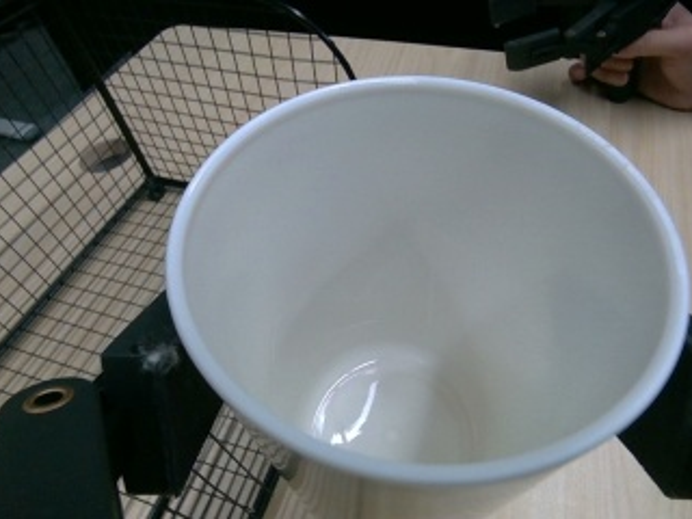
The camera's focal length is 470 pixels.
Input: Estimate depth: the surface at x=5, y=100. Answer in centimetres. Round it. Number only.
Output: 180
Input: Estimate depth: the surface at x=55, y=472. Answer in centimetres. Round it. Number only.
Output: 5
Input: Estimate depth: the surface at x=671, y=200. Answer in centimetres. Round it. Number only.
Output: 35
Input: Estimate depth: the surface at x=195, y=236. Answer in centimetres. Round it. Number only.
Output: 6
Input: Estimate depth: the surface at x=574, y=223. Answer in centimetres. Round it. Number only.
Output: 7
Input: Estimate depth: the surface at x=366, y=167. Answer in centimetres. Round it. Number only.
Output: 8
